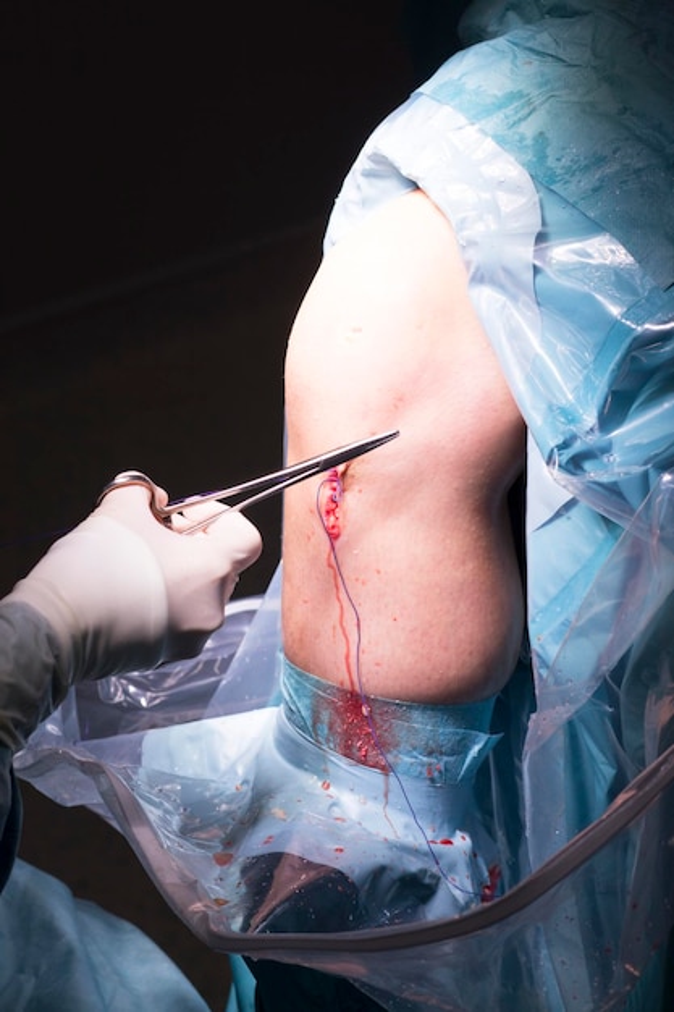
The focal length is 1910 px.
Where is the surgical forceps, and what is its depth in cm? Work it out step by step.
Pixel: (244, 487)
Edges: (96, 503), (396, 435)
Span in pixels = √((396 - 96)² + (503 - 435)²) = 308 px
True span ≈ 17.0 cm
Distance = focal length · true span / span in pixels = 1910 · 17.0 / 308 = 105.4 cm
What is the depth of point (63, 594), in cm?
99.5
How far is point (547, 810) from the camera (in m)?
1.057
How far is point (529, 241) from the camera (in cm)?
99.8
